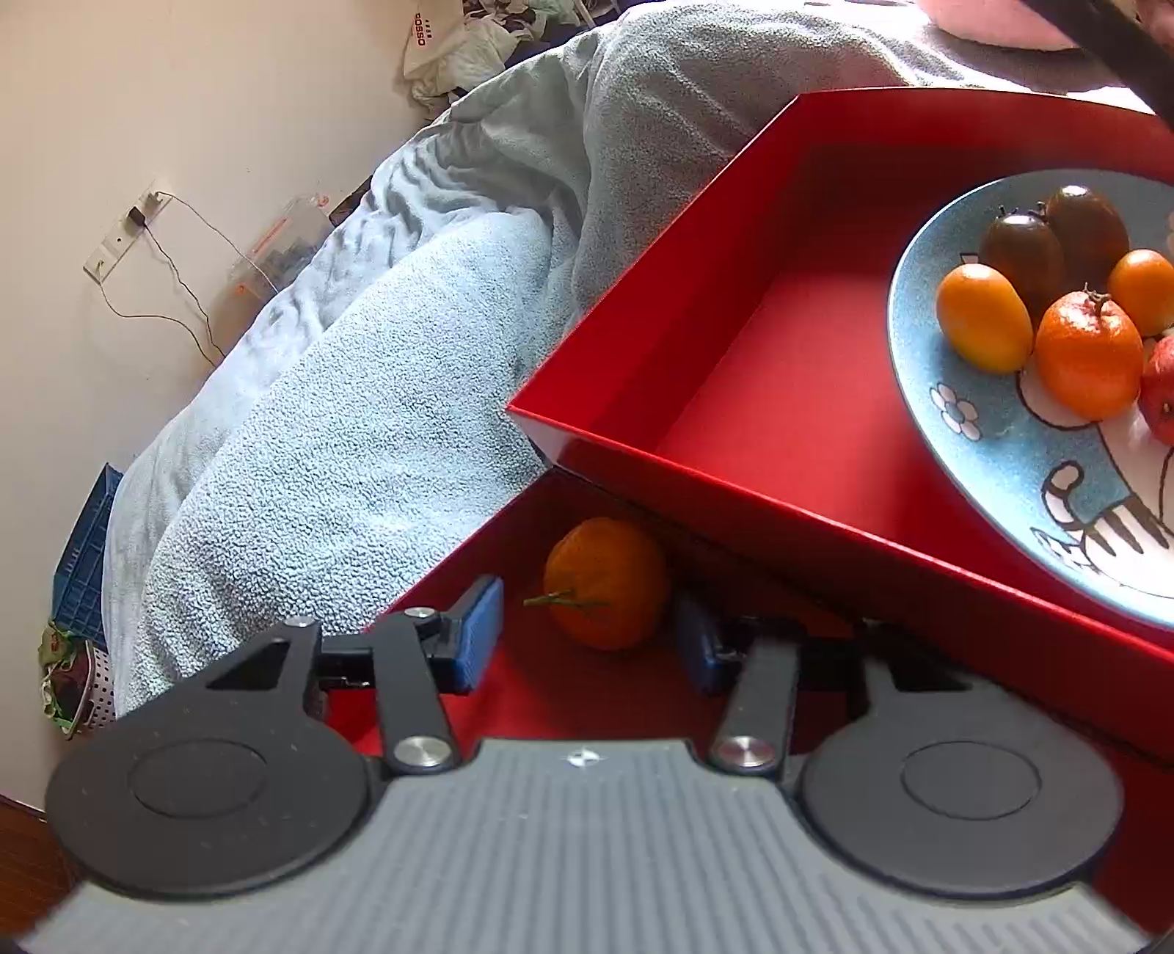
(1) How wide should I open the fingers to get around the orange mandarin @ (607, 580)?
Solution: 0.037m
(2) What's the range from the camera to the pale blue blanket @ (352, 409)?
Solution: 0.253m
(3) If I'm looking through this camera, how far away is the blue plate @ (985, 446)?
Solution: 0.131m
